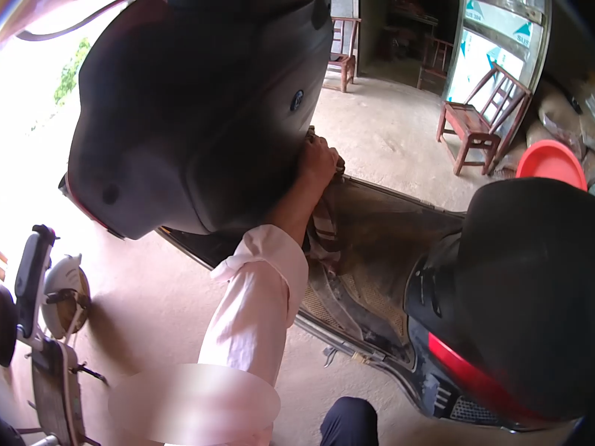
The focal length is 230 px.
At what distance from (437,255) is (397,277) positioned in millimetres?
117

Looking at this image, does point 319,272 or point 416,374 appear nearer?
point 416,374

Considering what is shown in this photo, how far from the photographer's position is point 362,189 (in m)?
0.645

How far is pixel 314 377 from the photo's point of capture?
0.634m

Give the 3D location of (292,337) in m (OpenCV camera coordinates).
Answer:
(-0.015, 0.394, 0.719)

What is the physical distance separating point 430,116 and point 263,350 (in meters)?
1.901

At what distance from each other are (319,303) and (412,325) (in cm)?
23.2

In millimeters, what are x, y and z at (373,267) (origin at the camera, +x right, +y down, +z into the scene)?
(187, 110, 536)

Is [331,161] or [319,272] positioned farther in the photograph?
[319,272]

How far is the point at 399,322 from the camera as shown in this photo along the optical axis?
17.82 inches

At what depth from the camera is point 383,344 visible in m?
0.441

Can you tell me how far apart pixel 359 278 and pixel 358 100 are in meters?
1.536

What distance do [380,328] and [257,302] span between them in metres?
0.372

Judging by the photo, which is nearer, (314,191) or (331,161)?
(314,191)

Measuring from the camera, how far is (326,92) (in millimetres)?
1637

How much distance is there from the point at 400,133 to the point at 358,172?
1.678ft

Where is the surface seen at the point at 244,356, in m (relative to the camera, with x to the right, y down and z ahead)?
(-0.047, 0.121, 0.178)

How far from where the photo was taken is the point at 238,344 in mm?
188

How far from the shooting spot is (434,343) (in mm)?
350

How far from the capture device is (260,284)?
237 mm

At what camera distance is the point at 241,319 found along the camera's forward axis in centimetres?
20.6
